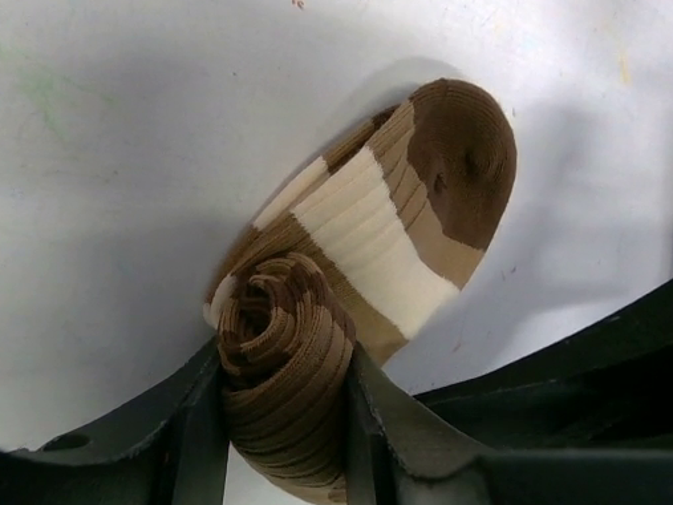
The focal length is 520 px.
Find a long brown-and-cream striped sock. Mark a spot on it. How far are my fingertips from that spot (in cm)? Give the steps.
Where the fingertips would meet: at (289, 348), depth ≈ 14.9 cm
Long brown-and-cream striped sock: at (374, 237), depth ≈ 15.0 cm
Forward = object depth − fingertip depth = 15.0 − 14.9 = 0.1 cm
Right of the fingertips ≈ 2.5 cm
Down from the fingertips ≈ -3.2 cm
Distance = √(forward² + right² + down²) = √(0.1² + 2.5² + (-3.2)²) = 4.1 cm
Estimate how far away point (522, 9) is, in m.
0.171
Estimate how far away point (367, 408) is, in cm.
9.4
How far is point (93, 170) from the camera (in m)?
0.116
